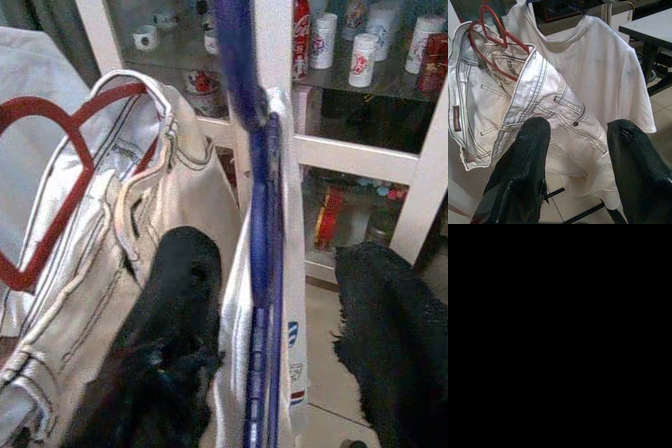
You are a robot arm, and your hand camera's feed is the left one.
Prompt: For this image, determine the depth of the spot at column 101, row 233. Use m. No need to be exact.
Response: 0.17 m

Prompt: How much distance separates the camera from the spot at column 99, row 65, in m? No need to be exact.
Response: 0.78 m

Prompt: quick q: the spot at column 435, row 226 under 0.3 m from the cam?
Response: No

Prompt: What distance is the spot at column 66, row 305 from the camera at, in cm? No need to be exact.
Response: 15 cm

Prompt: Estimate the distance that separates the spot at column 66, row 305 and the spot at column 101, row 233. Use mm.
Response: 34 mm

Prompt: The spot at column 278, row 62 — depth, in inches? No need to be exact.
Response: 25 in

